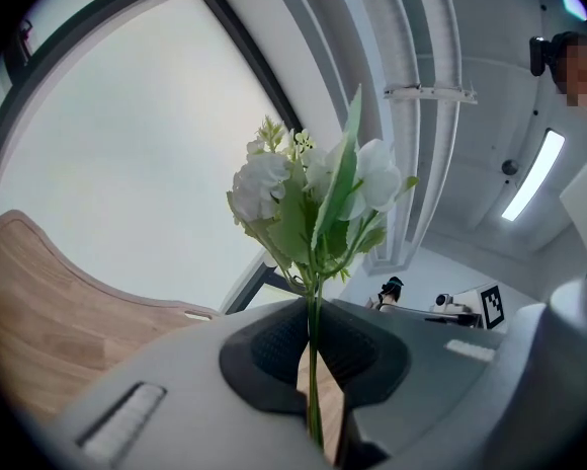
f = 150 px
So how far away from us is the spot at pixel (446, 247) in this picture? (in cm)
around 179.8 centimetres

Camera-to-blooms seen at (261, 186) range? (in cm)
around 9.5 centimetres

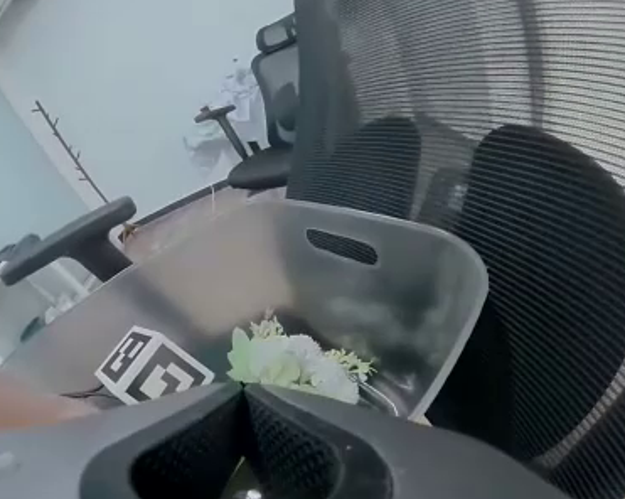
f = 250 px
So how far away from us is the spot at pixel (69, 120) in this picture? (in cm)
around 151.2 centimetres

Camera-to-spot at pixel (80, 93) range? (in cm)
around 141.6 centimetres

